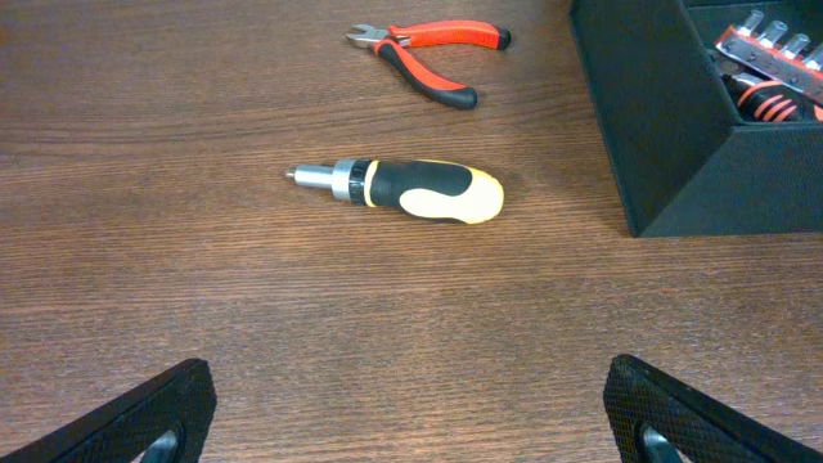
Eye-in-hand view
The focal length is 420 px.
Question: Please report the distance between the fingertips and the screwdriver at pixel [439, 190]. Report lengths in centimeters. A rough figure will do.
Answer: ~12 cm

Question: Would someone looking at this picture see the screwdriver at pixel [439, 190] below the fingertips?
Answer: no

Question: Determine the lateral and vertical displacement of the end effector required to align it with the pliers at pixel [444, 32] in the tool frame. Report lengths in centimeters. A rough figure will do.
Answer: right 2 cm, up 7 cm

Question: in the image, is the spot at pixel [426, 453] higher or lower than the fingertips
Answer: lower

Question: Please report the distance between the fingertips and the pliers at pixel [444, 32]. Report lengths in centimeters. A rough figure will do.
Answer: ~25 cm

